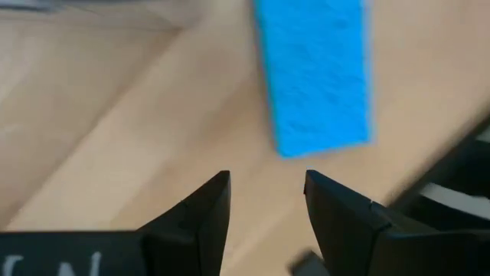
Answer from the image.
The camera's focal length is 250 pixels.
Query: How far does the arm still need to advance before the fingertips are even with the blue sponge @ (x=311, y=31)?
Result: 6.0 cm
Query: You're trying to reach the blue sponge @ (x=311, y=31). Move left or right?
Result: right
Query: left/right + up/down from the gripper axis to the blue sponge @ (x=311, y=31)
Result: 2.7 cm to the right, then 6.6 cm up
